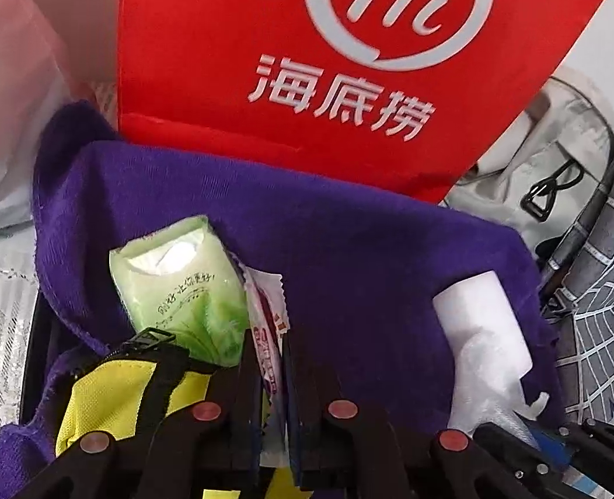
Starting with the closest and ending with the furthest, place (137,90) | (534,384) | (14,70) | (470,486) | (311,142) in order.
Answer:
(470,486), (14,70), (137,90), (311,142), (534,384)

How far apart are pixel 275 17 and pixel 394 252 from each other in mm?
165

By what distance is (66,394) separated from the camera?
9.6cm

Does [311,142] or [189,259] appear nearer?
[189,259]

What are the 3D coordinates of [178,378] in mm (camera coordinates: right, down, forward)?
(-45, 47, 117)

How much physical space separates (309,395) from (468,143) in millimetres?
187

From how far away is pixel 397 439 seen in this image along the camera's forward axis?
7.0cm

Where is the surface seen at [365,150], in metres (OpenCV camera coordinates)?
(0.034, -0.056, 0.199)

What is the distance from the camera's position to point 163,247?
6.19 inches

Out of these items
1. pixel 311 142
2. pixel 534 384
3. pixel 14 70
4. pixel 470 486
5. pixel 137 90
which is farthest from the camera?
pixel 534 384

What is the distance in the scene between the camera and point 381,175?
21.8 cm

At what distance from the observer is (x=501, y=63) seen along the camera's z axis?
150 mm

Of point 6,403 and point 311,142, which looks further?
point 311,142

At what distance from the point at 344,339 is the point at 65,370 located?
0.477 ft

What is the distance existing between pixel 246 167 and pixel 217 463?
15.8 centimetres

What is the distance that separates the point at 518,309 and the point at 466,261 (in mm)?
60

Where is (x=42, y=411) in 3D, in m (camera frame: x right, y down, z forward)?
(-0.089, 0.056, 0.089)

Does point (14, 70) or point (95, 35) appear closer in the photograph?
point (14, 70)

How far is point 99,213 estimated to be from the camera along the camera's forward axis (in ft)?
0.511

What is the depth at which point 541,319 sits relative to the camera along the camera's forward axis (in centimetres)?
23.9

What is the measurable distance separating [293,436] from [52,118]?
0.601ft

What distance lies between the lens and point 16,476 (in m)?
0.076

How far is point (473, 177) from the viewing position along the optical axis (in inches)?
10.48
